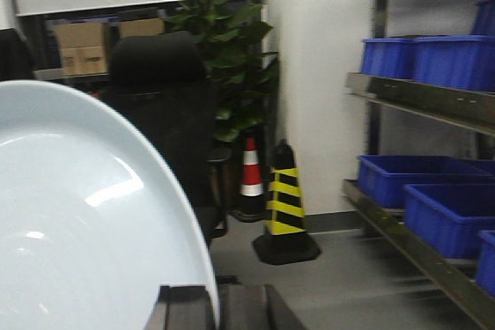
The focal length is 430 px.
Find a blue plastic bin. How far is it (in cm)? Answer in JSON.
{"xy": [448, 215], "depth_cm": 145.7}
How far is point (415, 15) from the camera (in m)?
2.02
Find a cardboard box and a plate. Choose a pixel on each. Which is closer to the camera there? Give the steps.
Cardboard box: pixel (83, 41), depth ≈ 266.3 cm
Plate: pixel (63, 220), depth ≈ 16.5 cm
Depths: 16.5 < 266.3
Closer to the camera: plate
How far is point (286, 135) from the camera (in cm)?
246.5
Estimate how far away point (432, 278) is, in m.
1.48
